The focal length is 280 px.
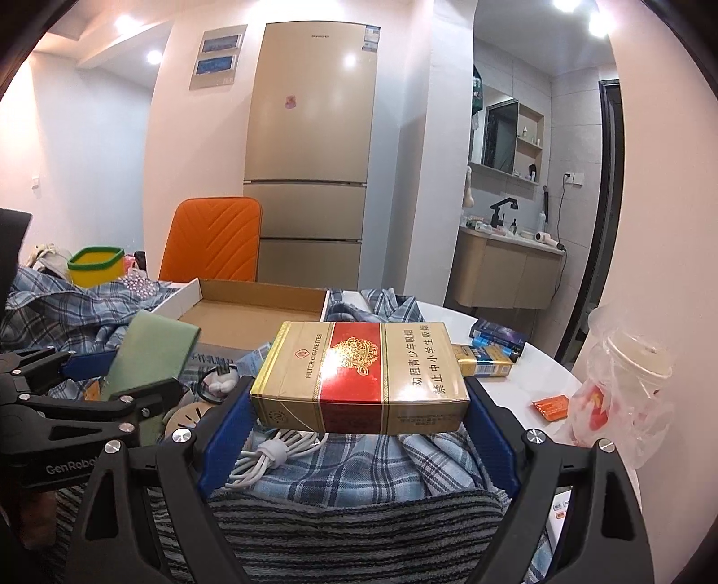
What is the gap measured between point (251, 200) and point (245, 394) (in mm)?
702

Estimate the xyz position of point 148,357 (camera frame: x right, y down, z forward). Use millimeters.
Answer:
(-143, 37, 144)

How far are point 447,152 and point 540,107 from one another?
127.9cm

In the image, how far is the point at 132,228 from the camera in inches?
94.60

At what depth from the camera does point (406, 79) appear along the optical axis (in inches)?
49.04

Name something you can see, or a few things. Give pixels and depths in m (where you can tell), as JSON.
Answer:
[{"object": "bundled white cable", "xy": [274, 454]}, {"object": "plaid cloth", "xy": [350, 467], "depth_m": 0.180}, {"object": "white table", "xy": [552, 378], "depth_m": 0.330}, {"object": "gold-and-red cigarette carton", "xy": [359, 373], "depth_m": 0.109}, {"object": "plastic bag", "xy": [628, 387]}]

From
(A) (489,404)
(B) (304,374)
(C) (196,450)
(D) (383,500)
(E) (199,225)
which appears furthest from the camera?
(E) (199,225)

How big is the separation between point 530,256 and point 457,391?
1596 mm

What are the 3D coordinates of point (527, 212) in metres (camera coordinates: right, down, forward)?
(1.247, -0.673, 1.691)

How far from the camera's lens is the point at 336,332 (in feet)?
0.44

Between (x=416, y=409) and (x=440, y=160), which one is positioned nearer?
(x=416, y=409)

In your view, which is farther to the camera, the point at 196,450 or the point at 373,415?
the point at 373,415

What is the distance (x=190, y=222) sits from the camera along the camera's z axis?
693mm

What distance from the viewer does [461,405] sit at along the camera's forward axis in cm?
9.5

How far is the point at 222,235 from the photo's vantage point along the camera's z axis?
0.69m

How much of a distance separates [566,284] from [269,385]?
2.02 metres

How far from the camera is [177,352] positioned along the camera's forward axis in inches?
5.90

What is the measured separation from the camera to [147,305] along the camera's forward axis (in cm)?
39.2
